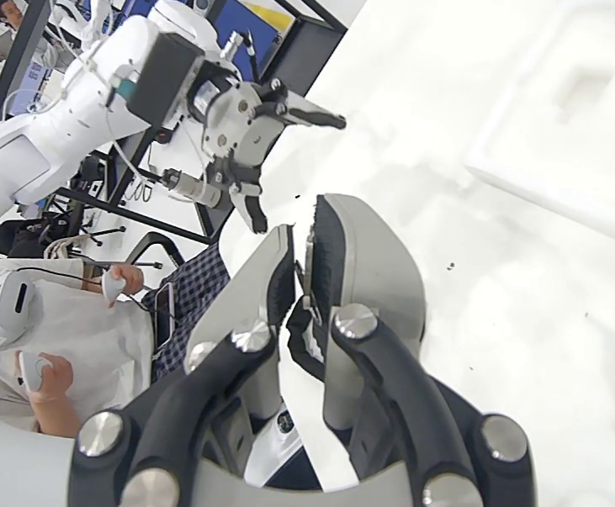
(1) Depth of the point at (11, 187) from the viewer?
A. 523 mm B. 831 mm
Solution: A. 523 mm
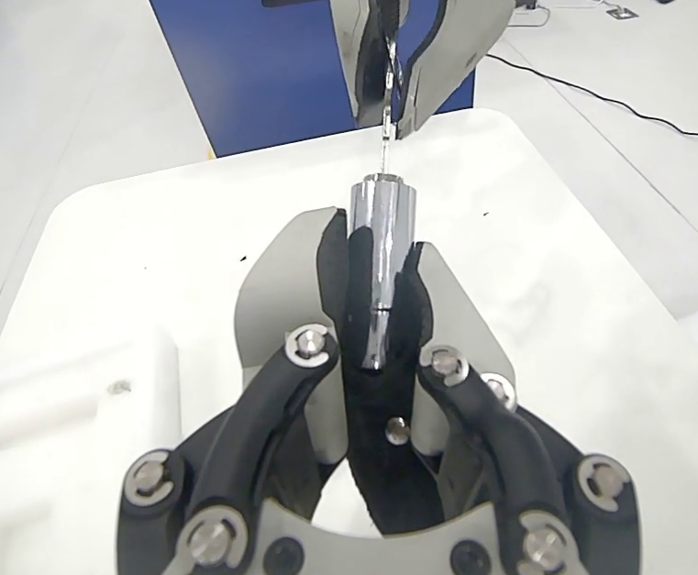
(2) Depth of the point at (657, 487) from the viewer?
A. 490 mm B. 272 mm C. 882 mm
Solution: B. 272 mm
